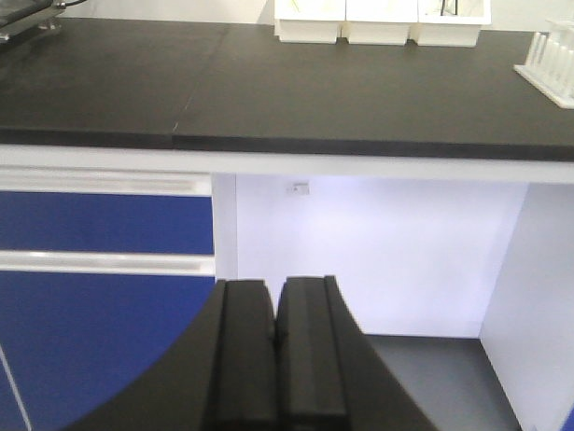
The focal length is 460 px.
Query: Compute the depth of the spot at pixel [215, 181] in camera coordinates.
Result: The spot at pixel [215, 181] sits about 0.674 m away.
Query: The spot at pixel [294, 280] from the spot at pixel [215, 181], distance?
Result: ~0.575 m
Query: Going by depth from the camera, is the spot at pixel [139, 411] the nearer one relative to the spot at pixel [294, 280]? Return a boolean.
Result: true
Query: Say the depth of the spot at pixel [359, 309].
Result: Its depth is about 1.258 m.
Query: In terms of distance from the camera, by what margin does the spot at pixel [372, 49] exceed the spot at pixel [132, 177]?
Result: Estimated 0.354 m.
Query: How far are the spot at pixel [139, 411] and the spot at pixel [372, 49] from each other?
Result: About 1.031 m apart.
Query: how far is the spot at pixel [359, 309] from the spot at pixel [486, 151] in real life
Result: approx 0.734 m
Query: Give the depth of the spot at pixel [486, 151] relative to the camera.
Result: Somewhere near 0.610 m.
